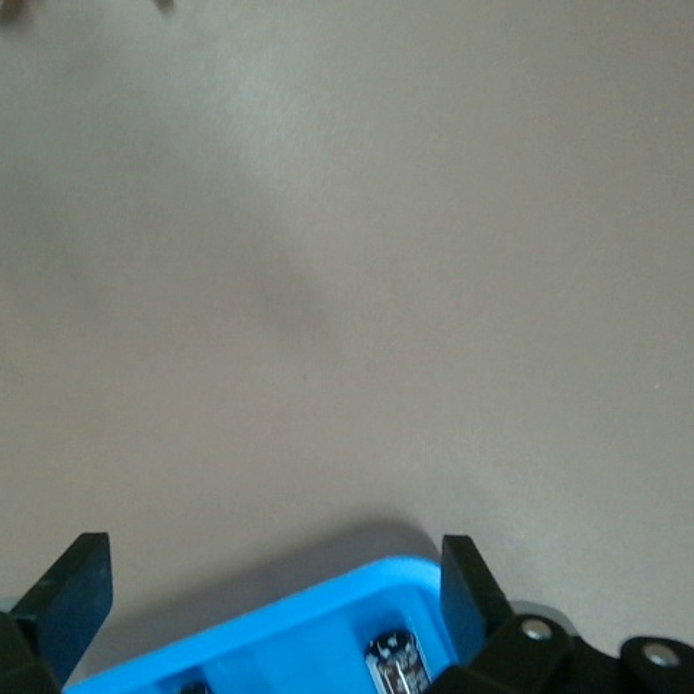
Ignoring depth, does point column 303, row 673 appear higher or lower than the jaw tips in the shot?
Lower.
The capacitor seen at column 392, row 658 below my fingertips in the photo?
Yes.
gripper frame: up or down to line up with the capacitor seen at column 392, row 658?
Down.
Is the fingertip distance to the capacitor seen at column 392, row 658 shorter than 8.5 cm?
No.
